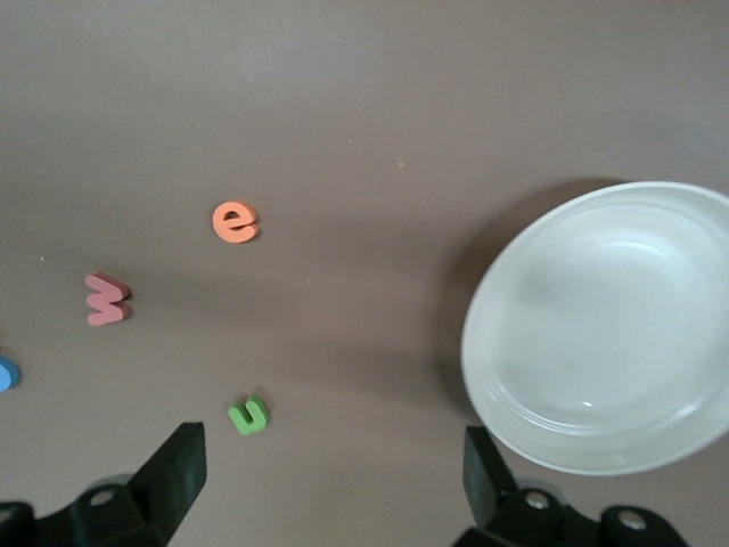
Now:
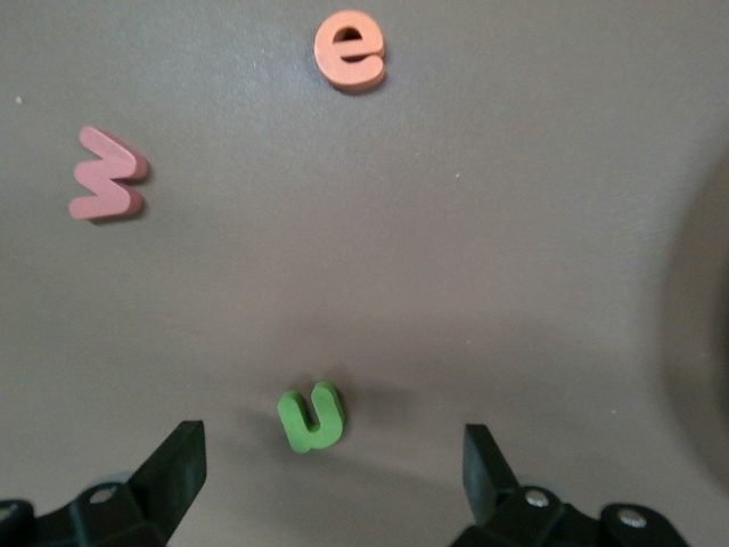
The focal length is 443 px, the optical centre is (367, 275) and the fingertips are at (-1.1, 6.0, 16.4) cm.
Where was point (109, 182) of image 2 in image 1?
[108, 305]
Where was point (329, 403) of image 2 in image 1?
[257, 407]
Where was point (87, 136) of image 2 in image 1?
[89, 280]
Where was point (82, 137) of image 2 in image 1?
[87, 281]
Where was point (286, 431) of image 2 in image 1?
[235, 424]
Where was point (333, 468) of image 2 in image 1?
[265, 442]
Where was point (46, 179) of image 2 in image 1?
[69, 305]
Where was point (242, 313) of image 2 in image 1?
[198, 365]
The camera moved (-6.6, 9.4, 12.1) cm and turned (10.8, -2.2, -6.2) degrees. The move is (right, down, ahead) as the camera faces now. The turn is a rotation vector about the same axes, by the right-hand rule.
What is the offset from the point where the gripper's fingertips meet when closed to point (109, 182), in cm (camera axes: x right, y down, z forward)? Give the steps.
Same point in image 1: (108, 305)
Lens distortion: small
With the camera's turn undone = (108, 305) rotated by (-10.8, 2.2, 6.2) degrees = (118, 361)
Disparity in y = 361 − 182 = 179 px
Pixels from centre = 361 − 275 = 86 px
Depth = (focal length × move down − pixels from centre × move ahead) / disparity = (443 × 9.4 − 86 × 12.1) / 179 = (4164.2 − 1040.6) / 179 = 3123.6 / 179 = 17.5 cm
Right of the camera = (x − centre x) × depth / focal length = (109 − 367) × 17.5 / 443 = -10.2 cm
Down from the camera = (y − centre y) × depth / focal length = (182 − 275) × 17.5 / 443 = -3.7 cm
Offset = (right, down, depth) − fingertips = (-10.2, -3.7, 17.5) − (-1.1, 6.0, 16.4) = (-9.1, -9.7, 1.1) cm
Would the fingertips close on that exact spot? no
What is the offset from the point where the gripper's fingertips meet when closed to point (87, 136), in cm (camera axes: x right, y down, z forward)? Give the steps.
Same point in image 1: (89, 280)
Lens distortion: small
With the camera's turn undone = (89, 280) rotated by (-10.8, 2.2, 6.2) degrees = (105, 334)
Disparity in y = 334 − 136 = 198 px
Pixels from centre = 334 − 275 = 59 px
Depth = (focal length × move down − pixels from centre × move ahead) / disparity = (443 × 9.4 − 59 × 12.1) / 198 = (4164.2 − 713.9) / 198 = 3450.3 / 198 = 17.4 cm
Right of the camera ≈ -11.2 cm
Down from the camera ≈ -5.5 cm
Offset = (right, down, depth) − fingertips = (-11.2, -5.5, 17.4) − (-1.1, 6.0, 16.4) = (-10.1, -11.5, 1.0) cm
Would the fingertips close on that exact spot? no
